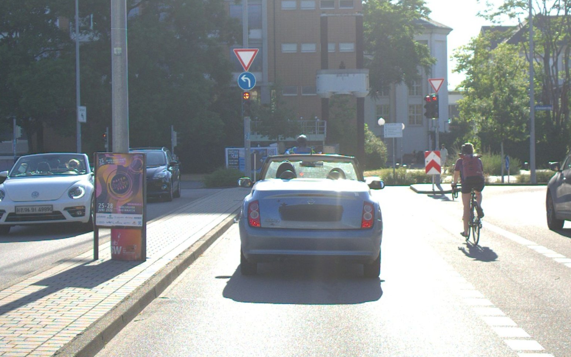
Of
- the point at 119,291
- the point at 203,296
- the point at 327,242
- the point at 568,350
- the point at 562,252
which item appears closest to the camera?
the point at 568,350

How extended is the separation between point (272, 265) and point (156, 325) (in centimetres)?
371

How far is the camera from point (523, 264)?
1663 cm

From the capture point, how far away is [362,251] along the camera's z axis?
13.9m

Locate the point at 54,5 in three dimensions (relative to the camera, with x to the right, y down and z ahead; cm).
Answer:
(-1444, -1075, 7900)

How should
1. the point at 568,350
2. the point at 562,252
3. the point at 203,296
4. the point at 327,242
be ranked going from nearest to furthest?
the point at 568,350
the point at 203,296
the point at 327,242
the point at 562,252

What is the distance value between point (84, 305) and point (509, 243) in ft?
34.6

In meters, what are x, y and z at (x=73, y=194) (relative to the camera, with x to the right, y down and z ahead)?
(-3.74, 0.27, 22.28)

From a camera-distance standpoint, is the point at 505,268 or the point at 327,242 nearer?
the point at 327,242

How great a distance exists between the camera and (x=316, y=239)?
45.5 ft

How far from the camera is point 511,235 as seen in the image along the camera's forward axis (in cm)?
2178

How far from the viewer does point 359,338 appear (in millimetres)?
10115

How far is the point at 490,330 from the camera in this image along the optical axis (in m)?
10.6

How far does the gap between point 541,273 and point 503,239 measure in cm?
545

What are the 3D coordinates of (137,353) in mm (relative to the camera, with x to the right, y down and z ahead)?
(-1069, 1256, 9161)

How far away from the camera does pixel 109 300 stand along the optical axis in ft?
36.6

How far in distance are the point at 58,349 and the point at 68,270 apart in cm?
521

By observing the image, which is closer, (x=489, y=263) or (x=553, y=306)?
(x=553, y=306)

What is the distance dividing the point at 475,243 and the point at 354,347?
10.6m

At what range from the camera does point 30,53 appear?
7814 centimetres

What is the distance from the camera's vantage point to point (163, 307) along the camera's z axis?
11646 millimetres

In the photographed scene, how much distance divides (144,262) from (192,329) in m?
4.43

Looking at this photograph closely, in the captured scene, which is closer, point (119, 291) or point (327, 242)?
point (119, 291)
